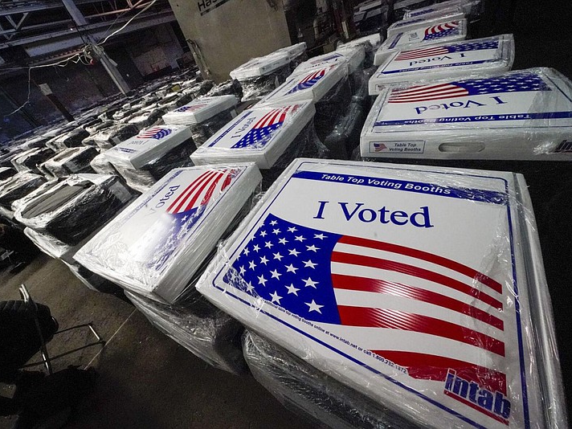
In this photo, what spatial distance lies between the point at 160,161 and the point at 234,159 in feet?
2.73

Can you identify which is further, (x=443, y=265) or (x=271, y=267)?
(x=271, y=267)

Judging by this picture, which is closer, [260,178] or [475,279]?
[475,279]

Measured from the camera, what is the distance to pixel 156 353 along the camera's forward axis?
1.65 m

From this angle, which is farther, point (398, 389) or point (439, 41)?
point (439, 41)

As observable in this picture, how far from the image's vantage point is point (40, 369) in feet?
6.04

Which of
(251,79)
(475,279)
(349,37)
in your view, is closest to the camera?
(475,279)

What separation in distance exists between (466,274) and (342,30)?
430cm

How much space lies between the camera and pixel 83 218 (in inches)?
54.4

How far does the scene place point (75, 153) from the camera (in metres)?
2.65

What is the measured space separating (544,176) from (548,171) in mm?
19

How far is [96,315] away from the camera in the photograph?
6.88ft

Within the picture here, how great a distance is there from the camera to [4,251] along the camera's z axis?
11.7 feet

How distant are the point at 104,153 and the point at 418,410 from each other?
93.5 inches

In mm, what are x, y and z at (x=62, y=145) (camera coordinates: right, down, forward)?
(-3924, -1216, 3722)

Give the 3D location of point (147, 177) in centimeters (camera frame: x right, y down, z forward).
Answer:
(-106, -28, 165)

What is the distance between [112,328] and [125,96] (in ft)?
33.7

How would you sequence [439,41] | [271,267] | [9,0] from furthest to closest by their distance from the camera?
[9,0] > [439,41] > [271,267]

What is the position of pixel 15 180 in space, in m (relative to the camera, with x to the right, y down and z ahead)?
(-3.49, -0.44, 2.71)

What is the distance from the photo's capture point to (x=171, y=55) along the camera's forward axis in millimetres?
15309

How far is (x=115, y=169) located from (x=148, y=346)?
1.50 meters

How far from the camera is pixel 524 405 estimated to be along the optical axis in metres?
0.40

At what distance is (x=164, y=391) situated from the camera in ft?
4.70
